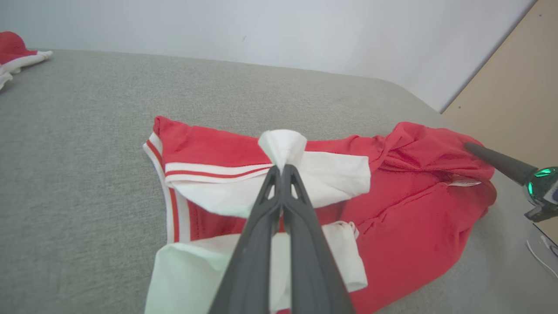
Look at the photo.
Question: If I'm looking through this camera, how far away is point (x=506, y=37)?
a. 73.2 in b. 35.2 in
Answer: b

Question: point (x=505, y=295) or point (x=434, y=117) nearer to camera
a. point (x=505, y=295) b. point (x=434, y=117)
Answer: a

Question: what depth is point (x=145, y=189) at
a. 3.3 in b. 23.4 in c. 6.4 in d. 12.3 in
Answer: c

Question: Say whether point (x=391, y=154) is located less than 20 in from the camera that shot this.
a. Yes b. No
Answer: a

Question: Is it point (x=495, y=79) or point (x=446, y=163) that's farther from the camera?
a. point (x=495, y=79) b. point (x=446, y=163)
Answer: a

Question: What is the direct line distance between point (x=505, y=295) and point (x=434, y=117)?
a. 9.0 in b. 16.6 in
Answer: b

